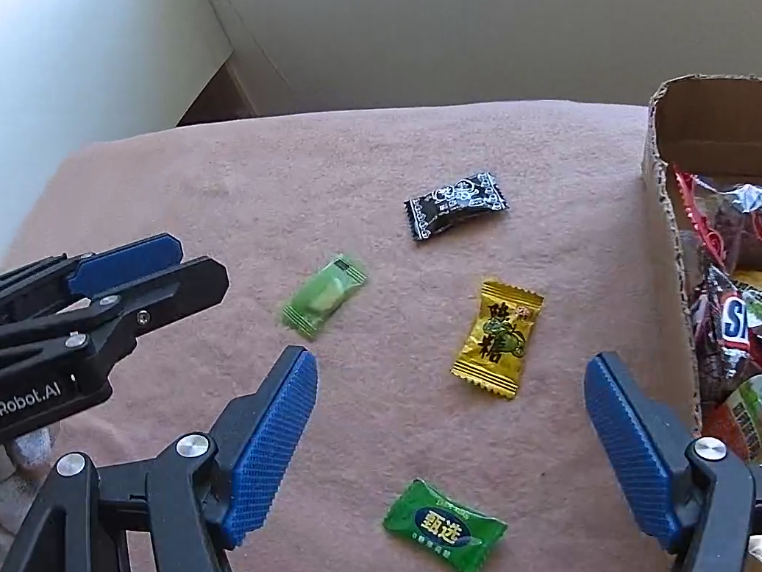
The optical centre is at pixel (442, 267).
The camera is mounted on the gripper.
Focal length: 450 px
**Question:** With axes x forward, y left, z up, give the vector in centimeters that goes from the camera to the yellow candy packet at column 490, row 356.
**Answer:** (18.5, -1.8, -5.0)

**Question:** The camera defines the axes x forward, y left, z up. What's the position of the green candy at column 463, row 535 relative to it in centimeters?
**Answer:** (14.2, -0.6, -11.1)

